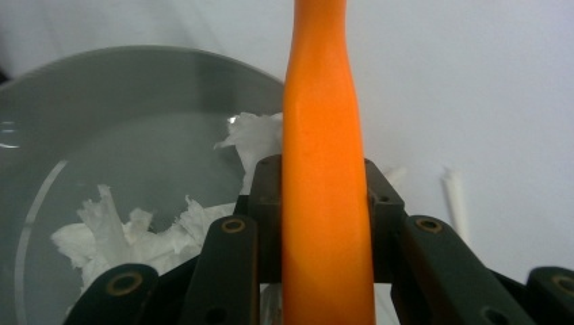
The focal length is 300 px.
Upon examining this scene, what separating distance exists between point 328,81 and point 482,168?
5.51 inches

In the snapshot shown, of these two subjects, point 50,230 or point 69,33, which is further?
point 69,33

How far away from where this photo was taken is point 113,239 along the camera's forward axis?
0.13m

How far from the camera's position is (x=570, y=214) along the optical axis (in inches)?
6.61

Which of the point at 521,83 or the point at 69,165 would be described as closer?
the point at 69,165

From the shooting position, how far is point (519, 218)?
6.49 inches

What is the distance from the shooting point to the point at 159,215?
0.482 feet

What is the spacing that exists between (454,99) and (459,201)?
0.234 feet

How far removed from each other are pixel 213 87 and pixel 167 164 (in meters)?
0.06

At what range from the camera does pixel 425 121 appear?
0.19 meters

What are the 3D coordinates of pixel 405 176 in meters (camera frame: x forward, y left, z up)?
(0.170, -0.069, -0.008)

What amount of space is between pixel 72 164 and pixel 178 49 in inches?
3.72

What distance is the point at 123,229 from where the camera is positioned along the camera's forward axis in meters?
0.14

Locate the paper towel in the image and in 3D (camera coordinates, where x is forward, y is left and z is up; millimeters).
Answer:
[136, 233], at (133, 68, -33)

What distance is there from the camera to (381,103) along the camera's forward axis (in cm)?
18.9

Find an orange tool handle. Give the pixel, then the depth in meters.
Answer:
(325,203), 0.077 meters

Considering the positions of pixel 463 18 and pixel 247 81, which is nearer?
pixel 247 81

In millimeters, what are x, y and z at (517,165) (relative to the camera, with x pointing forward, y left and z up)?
(179, -141, -2)

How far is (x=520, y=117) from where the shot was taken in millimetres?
193
